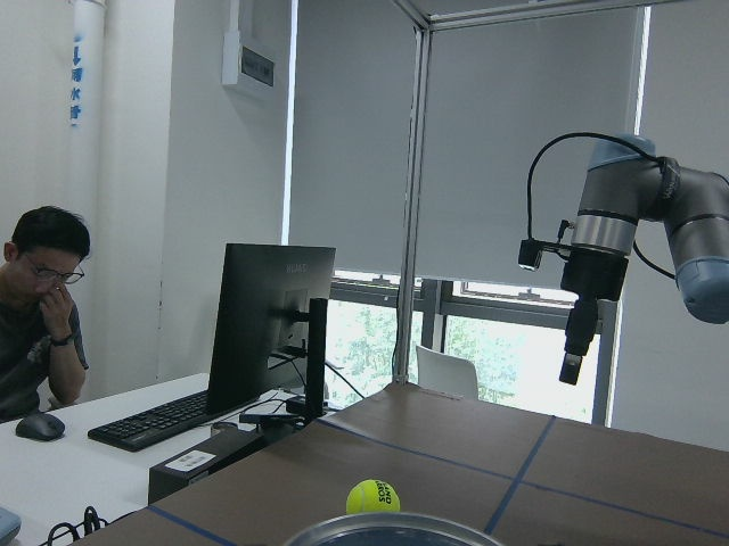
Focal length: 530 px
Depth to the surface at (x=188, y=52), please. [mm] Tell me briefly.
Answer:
The distance from the camera to the surface at (x=188, y=52) is 2241 mm.
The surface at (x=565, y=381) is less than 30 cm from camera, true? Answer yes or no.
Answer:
no
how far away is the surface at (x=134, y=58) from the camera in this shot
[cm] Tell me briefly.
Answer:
The z-distance from the camera to the surface at (x=134, y=58) is 222.9 cm.
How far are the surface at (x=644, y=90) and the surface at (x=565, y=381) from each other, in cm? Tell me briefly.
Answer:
As the crow flies, the surface at (x=644, y=90) to the surface at (x=565, y=381) is 199.2 cm.
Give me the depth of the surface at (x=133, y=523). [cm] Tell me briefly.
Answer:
The distance between the lens and the surface at (x=133, y=523) is 64.4 cm.
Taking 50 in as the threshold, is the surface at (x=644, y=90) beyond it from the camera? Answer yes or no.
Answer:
yes
